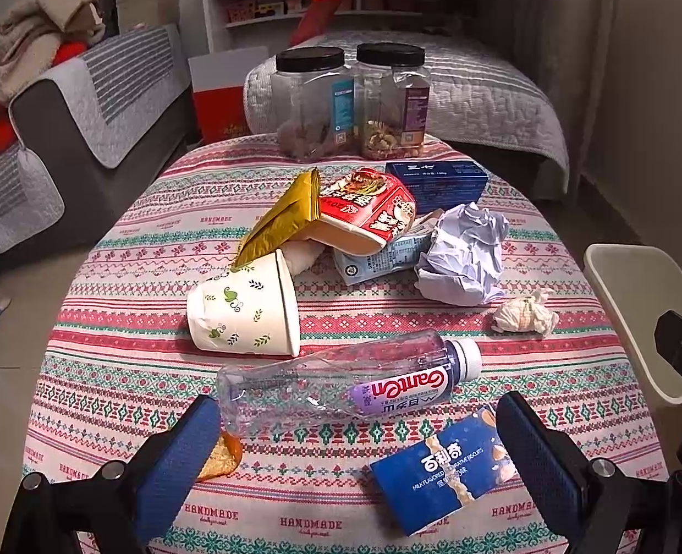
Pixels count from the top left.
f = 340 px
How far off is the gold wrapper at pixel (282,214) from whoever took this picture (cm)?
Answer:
28.3 cm
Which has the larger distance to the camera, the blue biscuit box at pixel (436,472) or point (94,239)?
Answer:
Point (94,239)
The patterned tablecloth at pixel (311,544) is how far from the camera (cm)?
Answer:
16.8 cm
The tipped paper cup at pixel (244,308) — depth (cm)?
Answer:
24.0 cm
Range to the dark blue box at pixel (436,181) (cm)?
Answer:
34.2 cm
